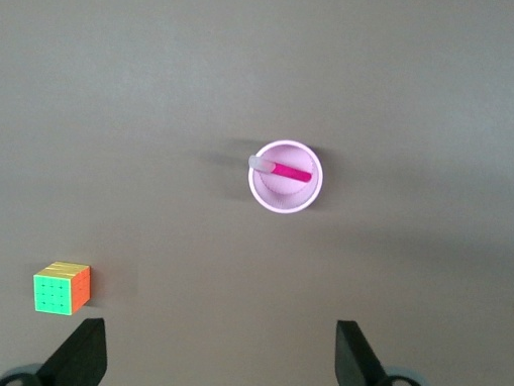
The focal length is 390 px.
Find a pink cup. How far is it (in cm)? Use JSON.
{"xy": [279, 194], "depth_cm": 56.8}
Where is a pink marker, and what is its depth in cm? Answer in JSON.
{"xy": [259, 164], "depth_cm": 46.6}
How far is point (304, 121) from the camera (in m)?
0.55
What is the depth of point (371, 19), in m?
0.52
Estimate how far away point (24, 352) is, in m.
0.68
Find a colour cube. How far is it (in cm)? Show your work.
Position in the image: (62, 287)
Endpoints: (34, 287), (88, 289)
Apparent size = sqrt((88 - 34)**2 + (289 - 287)**2) = 54 px
Physical size ~ 7.8 cm
Depth = focal length * physical size / apparent size = 390 * 7.8 / 54 = 56.3 cm
